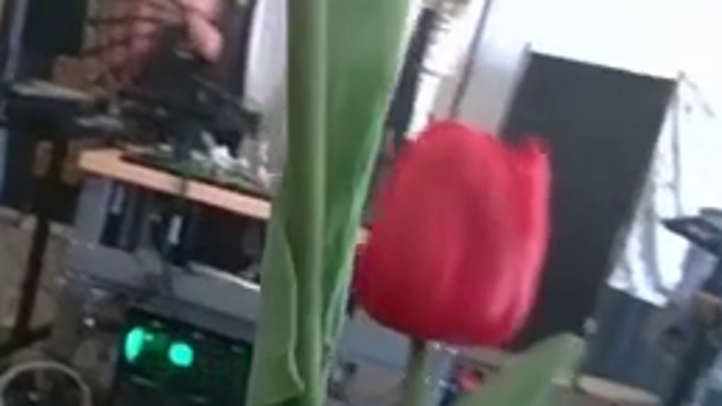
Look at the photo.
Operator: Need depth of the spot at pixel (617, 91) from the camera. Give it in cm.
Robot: 417.2 cm
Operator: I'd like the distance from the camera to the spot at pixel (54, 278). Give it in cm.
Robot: 312.9 cm
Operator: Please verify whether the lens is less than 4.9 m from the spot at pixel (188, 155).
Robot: yes
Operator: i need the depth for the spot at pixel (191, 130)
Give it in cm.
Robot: 308.7 cm
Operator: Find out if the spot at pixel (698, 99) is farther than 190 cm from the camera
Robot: yes
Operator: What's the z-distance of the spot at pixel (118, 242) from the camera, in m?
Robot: 2.889 m
